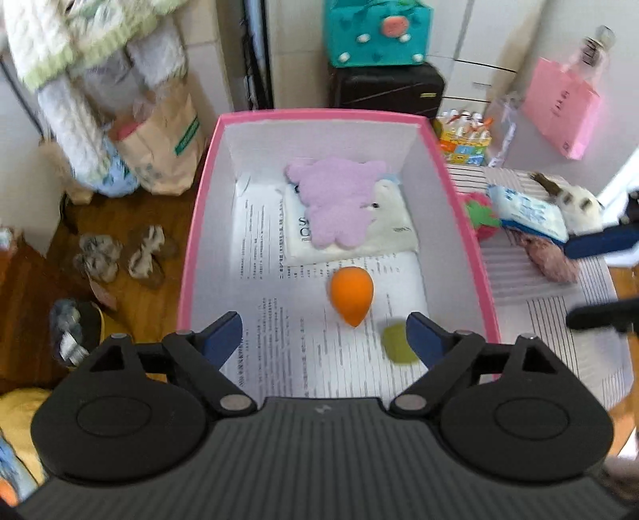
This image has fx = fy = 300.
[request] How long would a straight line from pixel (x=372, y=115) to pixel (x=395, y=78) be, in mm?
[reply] 597 mm
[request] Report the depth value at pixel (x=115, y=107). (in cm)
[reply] 92.2 cm
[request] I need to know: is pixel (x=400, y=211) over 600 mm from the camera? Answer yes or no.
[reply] No
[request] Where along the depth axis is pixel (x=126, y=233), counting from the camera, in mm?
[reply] 1022 mm
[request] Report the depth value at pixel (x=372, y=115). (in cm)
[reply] 25.8 cm
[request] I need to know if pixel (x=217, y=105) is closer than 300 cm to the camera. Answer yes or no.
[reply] Yes
